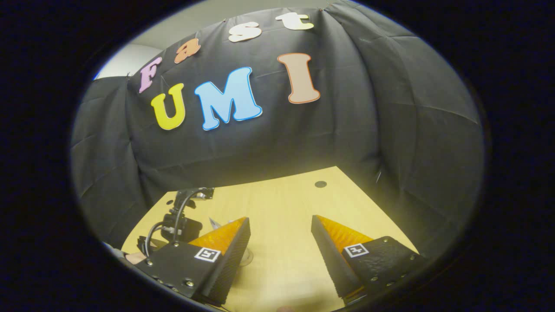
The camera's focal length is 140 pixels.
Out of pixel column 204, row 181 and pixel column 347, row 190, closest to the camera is pixel column 347, row 190.
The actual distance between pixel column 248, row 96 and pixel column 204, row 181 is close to 63.9 cm.
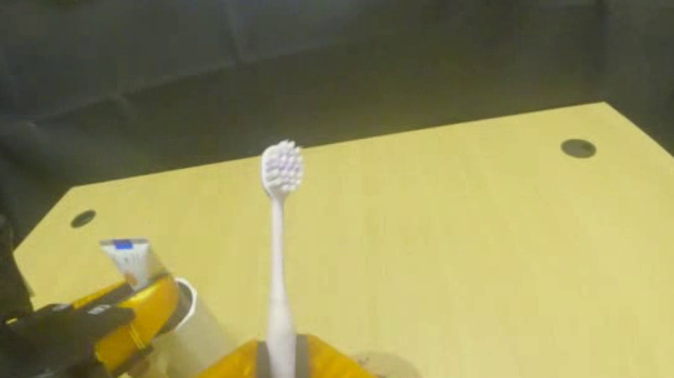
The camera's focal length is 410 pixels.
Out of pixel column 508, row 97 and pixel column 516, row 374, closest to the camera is pixel column 516, row 374.
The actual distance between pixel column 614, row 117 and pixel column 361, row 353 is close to 59.7 cm.
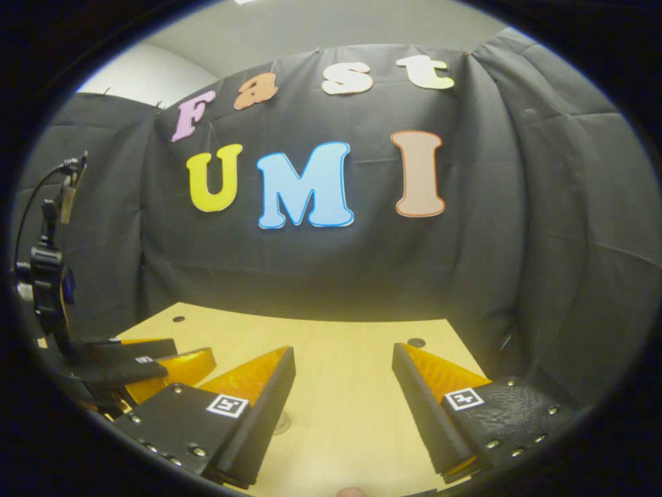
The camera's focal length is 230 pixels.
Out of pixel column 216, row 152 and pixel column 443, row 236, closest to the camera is pixel column 443, row 236.
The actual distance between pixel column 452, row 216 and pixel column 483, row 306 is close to 32.8 cm.
